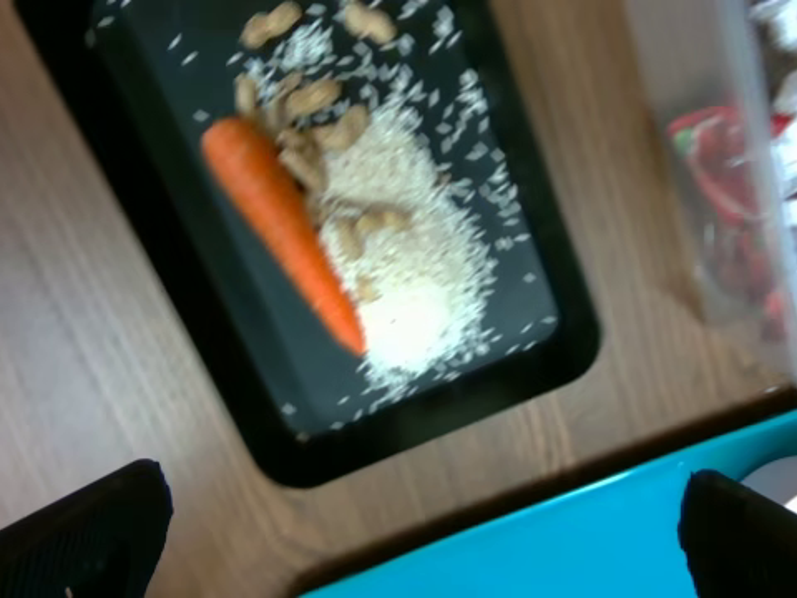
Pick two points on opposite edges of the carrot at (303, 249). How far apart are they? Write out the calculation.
True size ≈ 12.7 cm
Edge pixels: (219, 122), (364, 340)
Size in pixels = √((364 − 219)² + (340 − 122)²) = 262 px
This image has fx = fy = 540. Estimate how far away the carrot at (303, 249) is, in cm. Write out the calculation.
Distance from the camera = focal length × true size ÷ size in pixels = 540 × 12.7 ÷ 262 = 26.2 cm
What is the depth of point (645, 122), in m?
0.290
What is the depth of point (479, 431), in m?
0.319
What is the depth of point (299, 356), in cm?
29.8
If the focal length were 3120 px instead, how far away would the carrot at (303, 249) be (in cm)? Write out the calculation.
Distance from the camera = focal length × true size ÷ size in pixels = 3120 × 12.7 ÷ 262 = 151.2 cm
